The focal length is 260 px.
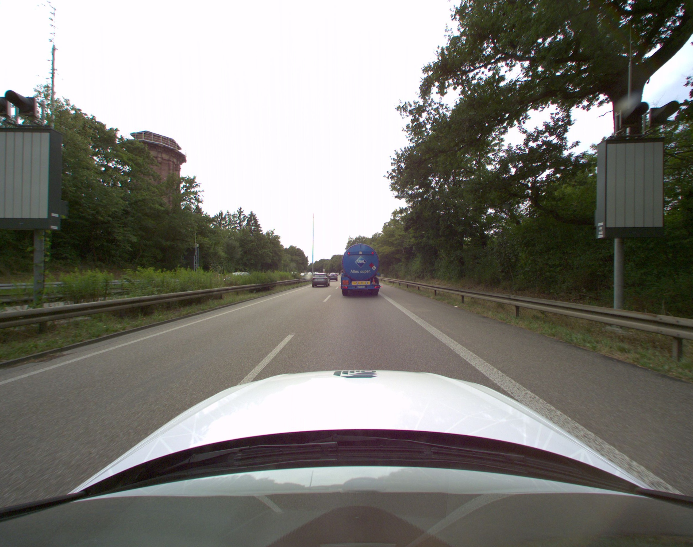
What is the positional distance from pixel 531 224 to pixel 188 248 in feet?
124

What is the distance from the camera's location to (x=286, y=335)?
6405mm

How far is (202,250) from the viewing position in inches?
1726

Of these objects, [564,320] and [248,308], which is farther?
[248,308]

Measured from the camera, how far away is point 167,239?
33.7 meters

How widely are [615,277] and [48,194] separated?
15652 millimetres

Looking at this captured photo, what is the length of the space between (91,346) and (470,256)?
1966 cm

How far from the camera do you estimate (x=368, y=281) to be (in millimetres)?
16390

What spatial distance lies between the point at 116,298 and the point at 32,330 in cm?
236

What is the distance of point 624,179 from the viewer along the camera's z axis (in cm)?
627

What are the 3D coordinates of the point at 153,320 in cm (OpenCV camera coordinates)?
(-630, 152, 825)

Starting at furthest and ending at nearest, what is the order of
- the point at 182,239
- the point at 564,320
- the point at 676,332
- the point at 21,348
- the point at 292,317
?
1. the point at 182,239
2. the point at 292,317
3. the point at 564,320
4. the point at 21,348
5. the point at 676,332

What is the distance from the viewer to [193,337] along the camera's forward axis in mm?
6310

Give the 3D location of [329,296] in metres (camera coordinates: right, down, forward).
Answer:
(-1.45, 1.61, 17.03)

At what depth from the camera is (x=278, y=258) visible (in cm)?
7784

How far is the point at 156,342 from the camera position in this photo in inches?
232

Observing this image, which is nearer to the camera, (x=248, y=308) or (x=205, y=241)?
(x=248, y=308)

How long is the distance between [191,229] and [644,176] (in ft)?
134

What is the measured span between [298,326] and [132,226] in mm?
32174

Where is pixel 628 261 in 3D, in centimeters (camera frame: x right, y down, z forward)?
(958, -36, 897)

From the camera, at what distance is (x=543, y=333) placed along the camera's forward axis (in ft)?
20.7

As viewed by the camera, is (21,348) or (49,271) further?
(49,271)

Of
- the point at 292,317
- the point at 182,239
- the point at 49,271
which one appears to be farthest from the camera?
the point at 182,239
